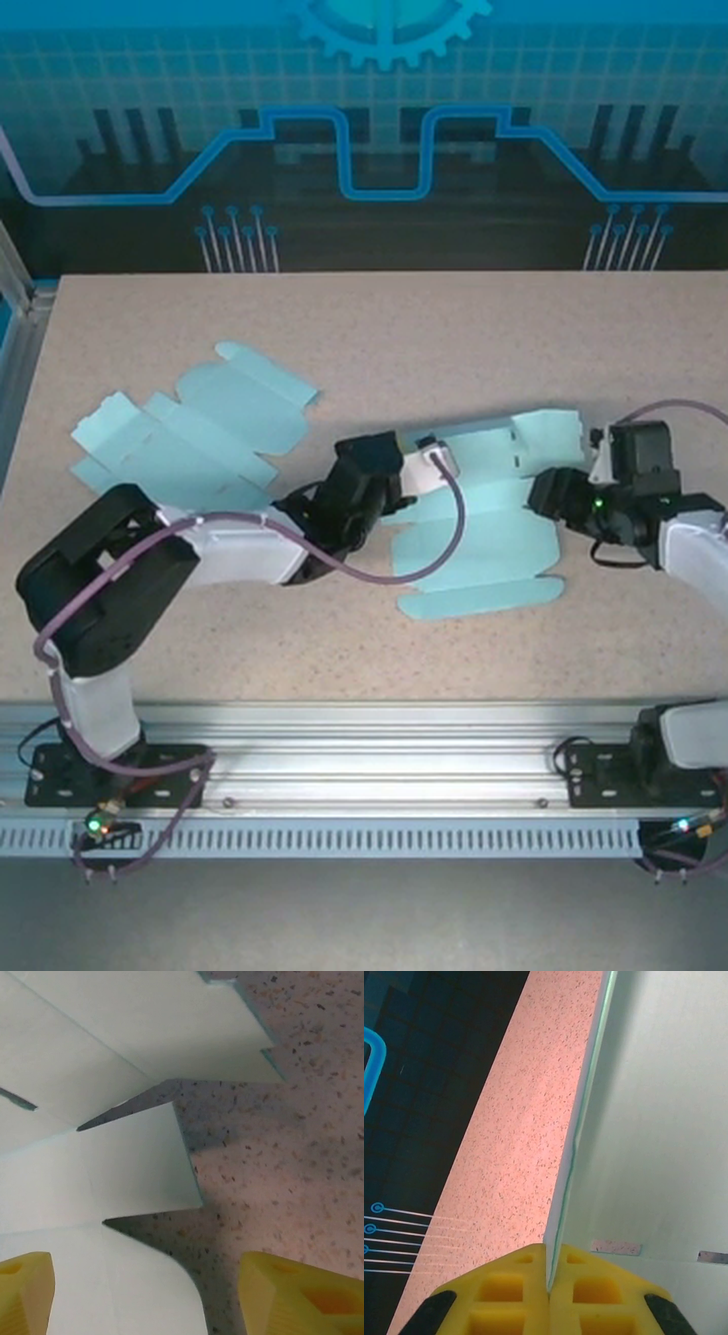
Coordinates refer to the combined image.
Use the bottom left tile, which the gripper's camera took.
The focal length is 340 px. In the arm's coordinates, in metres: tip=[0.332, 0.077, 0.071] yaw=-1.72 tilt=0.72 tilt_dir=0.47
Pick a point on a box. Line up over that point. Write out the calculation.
Box: pixel (60, 1060)
Where the gripper would land: (208, 1235)
Error right in the image ≈ -0.022 m
Error up in the image ≈ 0.059 m
Image right, in the arm's axes = (cos(yaw), sin(yaw)) = (cos(-1.72), sin(-1.72)) = (-0.149, -0.989)
Image up, in the arm's axes = (-sin(yaw), cos(yaw)) = (0.989, -0.149)
Move = error right * image right + error up * image up = -0.022 * (-0.149, -0.989) + 0.059 * (0.989, -0.149) = (0.062, 0.013) m
Target = tip + move = (0.332, 0.077) + (0.062, 0.013) = (0.394, 0.090) m
Distance to move = sqrt(0.062^2 + 0.013^2) = 0.063 m
Lined up to begin with (within 0.02 m)? 0.063 >= 0.02, so no
